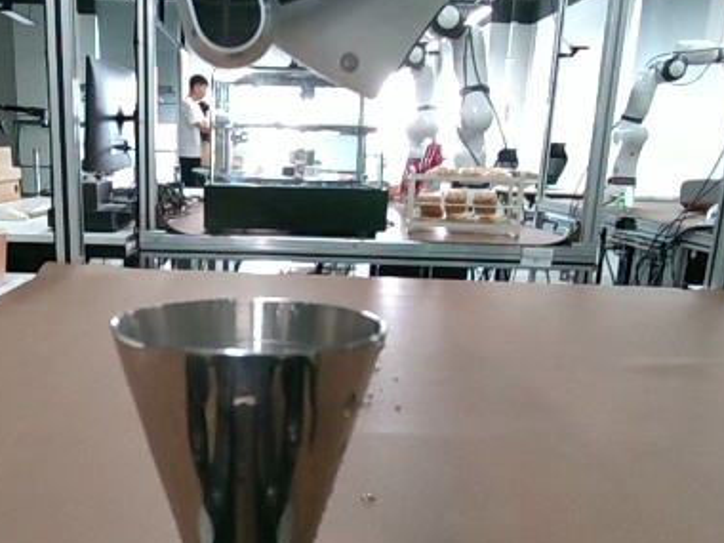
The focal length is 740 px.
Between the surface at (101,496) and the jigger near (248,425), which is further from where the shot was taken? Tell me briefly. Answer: My answer is the surface at (101,496).
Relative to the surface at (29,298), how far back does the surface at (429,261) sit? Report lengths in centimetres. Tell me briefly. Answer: Something like 90.3 centimetres.
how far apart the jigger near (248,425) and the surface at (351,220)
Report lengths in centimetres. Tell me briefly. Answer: It's about 188.7 centimetres.
